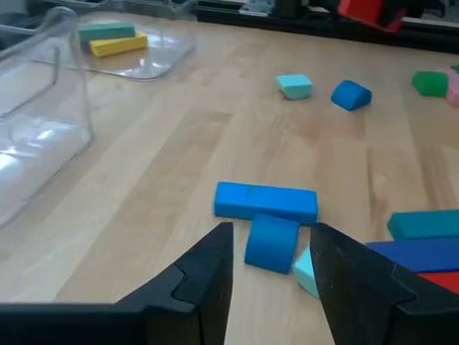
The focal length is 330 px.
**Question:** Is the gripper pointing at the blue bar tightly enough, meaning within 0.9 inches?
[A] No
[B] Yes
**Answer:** A

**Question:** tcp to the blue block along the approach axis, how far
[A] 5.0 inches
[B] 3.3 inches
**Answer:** B

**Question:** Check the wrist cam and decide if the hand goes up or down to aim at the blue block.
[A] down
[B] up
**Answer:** A

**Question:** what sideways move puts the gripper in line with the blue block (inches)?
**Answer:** 0.3 inches to the right

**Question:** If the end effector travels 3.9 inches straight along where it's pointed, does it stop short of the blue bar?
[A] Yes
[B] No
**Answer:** A

